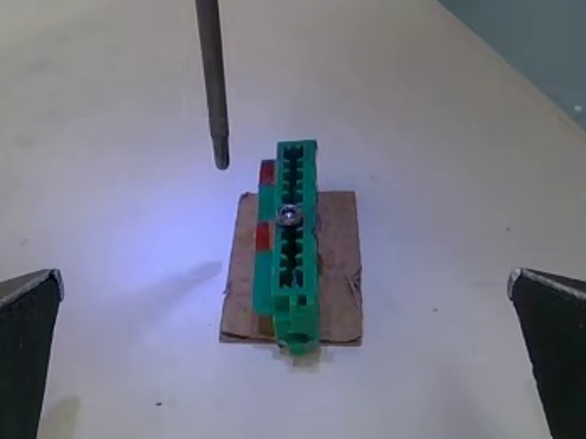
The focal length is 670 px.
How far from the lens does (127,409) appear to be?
117 mm

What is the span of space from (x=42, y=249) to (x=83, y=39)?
0.295 ft

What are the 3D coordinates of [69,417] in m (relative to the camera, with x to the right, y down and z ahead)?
(-0.041, 0.036, 0.116)

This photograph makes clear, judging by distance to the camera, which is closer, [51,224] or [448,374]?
[448,374]

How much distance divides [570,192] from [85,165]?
0.11 m

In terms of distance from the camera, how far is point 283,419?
0.374 feet

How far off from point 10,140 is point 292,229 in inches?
3.66

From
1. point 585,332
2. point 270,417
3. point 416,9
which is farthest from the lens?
point 416,9

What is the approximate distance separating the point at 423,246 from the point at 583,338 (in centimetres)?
5.6

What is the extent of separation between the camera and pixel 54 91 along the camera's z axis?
18.8 centimetres

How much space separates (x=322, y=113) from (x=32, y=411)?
110 millimetres

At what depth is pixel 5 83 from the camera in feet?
0.64

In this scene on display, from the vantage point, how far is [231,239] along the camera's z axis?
14.4cm

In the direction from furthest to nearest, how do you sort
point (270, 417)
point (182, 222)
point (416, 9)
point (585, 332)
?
point (416, 9)
point (182, 222)
point (270, 417)
point (585, 332)

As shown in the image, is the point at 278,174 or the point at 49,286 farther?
the point at 278,174

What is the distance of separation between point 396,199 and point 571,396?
6.9 centimetres

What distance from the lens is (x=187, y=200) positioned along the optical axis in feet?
0.50

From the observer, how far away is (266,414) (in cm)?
11.5

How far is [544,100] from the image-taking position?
0.555 ft

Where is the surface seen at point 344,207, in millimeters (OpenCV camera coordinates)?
(11, -2, 147)

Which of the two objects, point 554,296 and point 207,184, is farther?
point 207,184

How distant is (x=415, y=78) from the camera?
0.18 m

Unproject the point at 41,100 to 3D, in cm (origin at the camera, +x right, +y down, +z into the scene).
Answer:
(-7.3, -3.4, 18.6)
